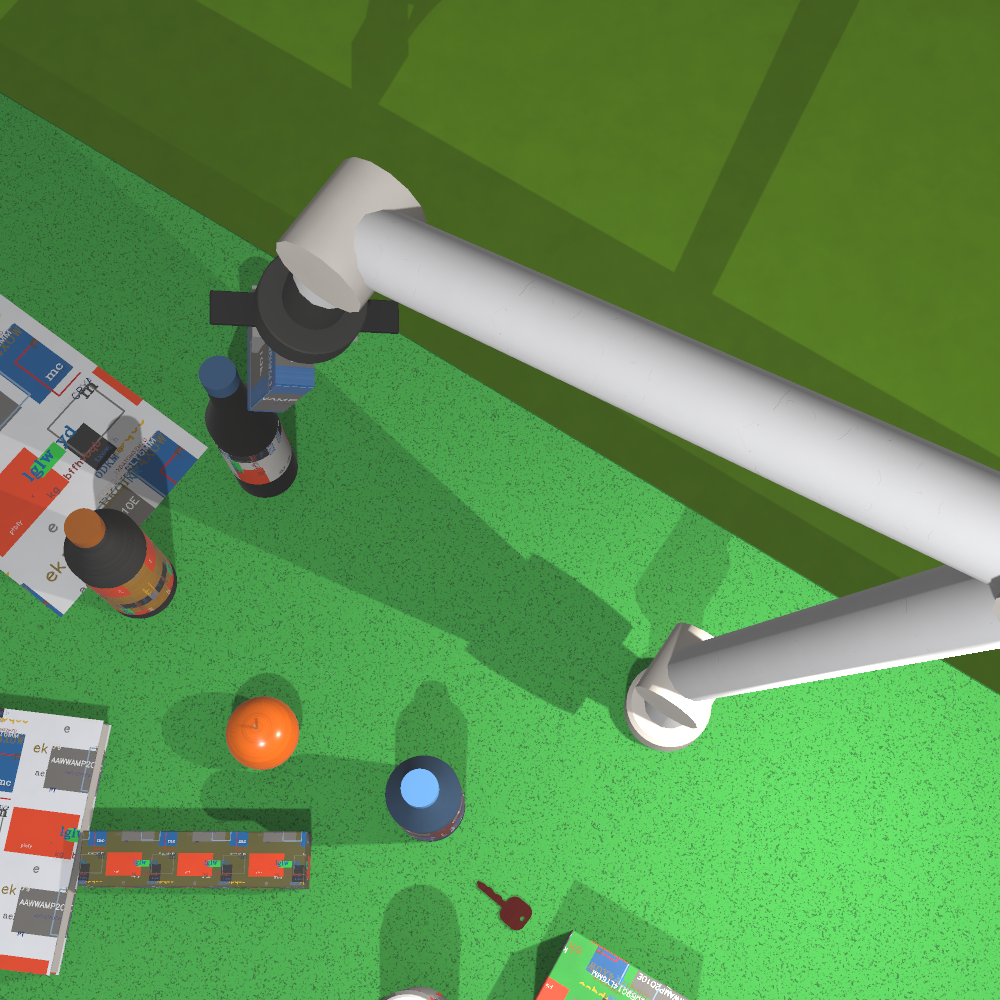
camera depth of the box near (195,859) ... 118.1 cm
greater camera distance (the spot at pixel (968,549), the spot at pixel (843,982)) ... the spot at pixel (843,982)
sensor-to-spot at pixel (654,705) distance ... 110.6 cm
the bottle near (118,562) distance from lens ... 115.4 cm
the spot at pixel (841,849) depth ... 121.3 cm
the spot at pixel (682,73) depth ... 257.1 cm
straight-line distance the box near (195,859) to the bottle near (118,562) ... 26.3 cm
